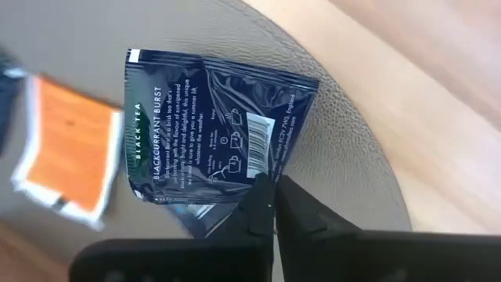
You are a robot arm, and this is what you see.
Question: Turn this picture upside down. Is the dark blue tea packet at 216,110 then on the left or right of the orange tea packet at 65,171?
Answer: Left

Question: If this shot were printed on clear film and looked at from the front, would the dark blue tea packet at 216,110 appear on the left or right of the orange tea packet at 65,171?
Answer: Right

